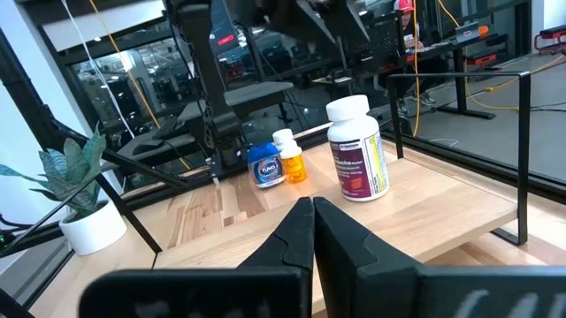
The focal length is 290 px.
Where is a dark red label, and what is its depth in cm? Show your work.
Position in the image: (355, 151)
Edge pixels: (338, 172), (365, 166)
Apparent span = √((365 - 338)² + (172 - 166)²) = 28 px
Actual span ≈ 3.5 cm
Depth = focal length × actual span / apparent span = 290 × 3.5 / 28 = 36.2 cm
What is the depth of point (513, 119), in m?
2.513
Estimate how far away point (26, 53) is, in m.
2.676
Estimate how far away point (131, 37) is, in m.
3.136
